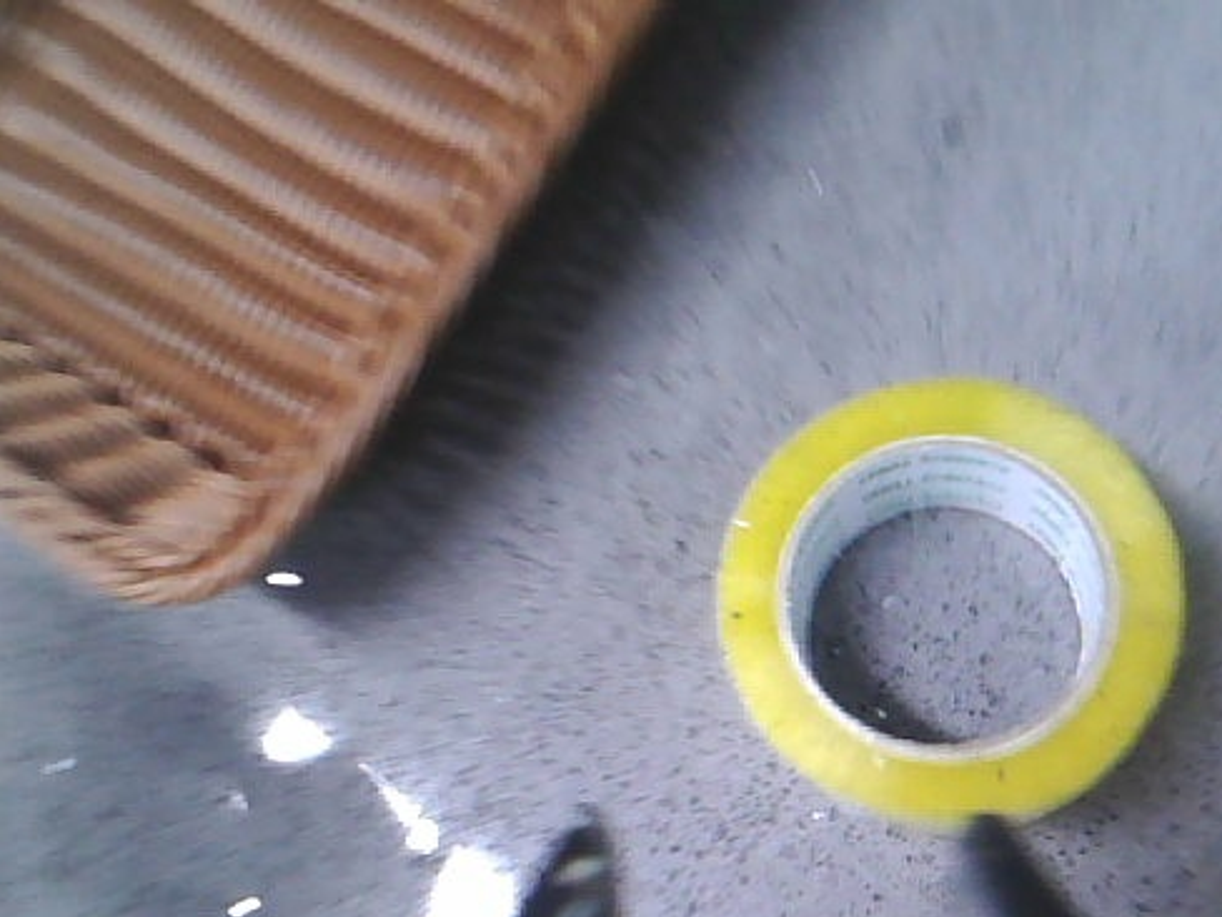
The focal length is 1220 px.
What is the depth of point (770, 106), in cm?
38.8
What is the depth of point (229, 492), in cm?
35.7
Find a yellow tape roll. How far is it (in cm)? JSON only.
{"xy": [955, 444], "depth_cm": 31.1}
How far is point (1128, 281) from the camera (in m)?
0.361
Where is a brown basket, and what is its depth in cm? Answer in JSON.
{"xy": [234, 206], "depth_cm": 39.3}
